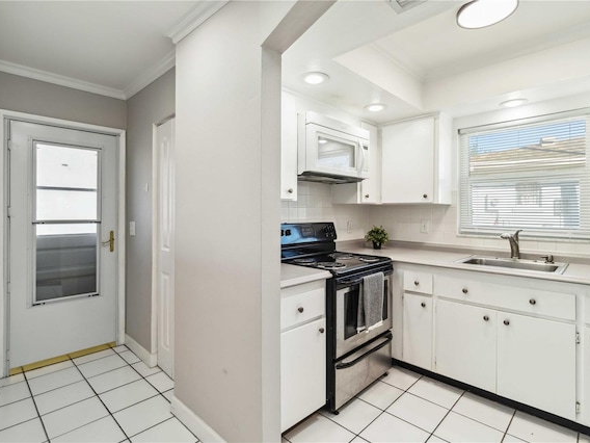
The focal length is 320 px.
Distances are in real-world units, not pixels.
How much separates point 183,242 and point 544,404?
94.1 inches

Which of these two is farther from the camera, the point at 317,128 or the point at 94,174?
the point at 94,174

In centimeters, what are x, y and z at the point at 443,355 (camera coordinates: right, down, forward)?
(108, 97, 231)

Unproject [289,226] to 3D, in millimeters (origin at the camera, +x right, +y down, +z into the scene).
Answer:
(-43, 37, 2543)

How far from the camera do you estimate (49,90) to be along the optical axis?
8.94 feet

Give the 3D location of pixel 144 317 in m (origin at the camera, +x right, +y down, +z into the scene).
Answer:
(-1.28, 0.82, 2.78)

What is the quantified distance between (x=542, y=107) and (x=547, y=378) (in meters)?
1.96

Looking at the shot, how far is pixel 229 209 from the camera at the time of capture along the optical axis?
1.63m

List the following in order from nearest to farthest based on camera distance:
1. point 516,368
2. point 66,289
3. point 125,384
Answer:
point 516,368 → point 125,384 → point 66,289

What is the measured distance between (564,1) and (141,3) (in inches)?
91.0

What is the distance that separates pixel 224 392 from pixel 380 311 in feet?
3.90

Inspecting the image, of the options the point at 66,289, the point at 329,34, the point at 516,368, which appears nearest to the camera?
the point at 329,34

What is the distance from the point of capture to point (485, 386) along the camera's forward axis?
2113 millimetres

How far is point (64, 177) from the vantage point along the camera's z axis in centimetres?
286

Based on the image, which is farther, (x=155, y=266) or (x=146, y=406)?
(x=155, y=266)

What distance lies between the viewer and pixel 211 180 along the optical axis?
1758mm

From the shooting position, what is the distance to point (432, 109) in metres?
2.66

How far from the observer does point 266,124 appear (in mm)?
1466

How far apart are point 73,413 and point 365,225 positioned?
2.81 m

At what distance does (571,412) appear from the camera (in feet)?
5.88

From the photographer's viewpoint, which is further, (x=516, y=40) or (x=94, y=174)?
(x=94, y=174)

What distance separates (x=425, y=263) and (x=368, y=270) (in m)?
0.48

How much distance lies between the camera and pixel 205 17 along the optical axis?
5.88 feet
